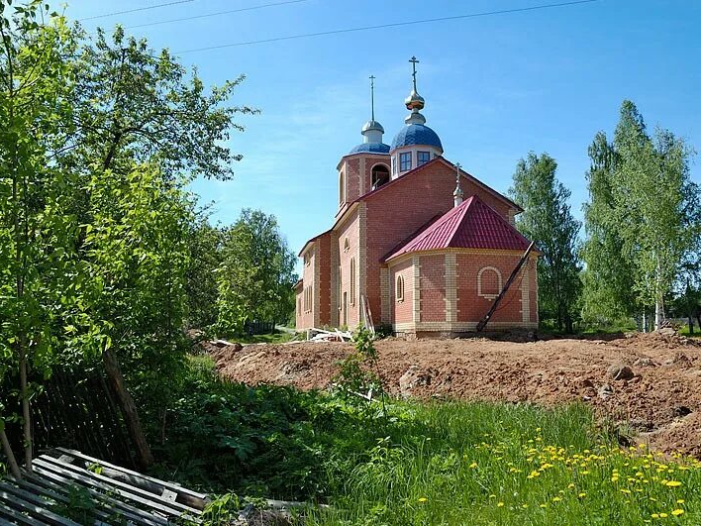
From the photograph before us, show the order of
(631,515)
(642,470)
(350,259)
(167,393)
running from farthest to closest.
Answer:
(350,259) → (167,393) → (642,470) → (631,515)

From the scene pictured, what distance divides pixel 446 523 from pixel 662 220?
28.8 m

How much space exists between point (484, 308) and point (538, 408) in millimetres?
14242

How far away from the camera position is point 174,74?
505 inches

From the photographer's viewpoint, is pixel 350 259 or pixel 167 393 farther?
pixel 350 259

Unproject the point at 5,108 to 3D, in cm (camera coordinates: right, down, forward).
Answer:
(-233, -104, 404)

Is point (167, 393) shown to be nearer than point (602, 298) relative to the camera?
Yes

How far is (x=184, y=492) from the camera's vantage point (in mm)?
4597

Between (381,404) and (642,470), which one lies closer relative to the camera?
(642,470)

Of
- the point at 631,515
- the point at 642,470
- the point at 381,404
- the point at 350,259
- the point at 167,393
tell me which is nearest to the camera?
the point at 631,515

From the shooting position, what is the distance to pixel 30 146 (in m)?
4.01

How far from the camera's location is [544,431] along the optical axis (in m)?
6.47

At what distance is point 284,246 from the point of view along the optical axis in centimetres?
5924

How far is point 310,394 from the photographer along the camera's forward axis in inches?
334

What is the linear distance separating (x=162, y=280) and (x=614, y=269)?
30923 millimetres

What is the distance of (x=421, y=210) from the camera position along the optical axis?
86.5ft

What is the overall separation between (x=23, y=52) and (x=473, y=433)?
5.46 m

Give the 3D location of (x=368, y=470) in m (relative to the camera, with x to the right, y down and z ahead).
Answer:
(0.16, 1.86, 5.46)

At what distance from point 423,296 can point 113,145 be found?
524 inches

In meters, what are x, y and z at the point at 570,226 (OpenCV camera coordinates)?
(13.98, -2.33, 38.80)

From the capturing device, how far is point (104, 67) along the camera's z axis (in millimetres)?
12239

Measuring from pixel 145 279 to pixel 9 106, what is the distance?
1.89 metres

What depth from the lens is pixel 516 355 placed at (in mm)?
13046
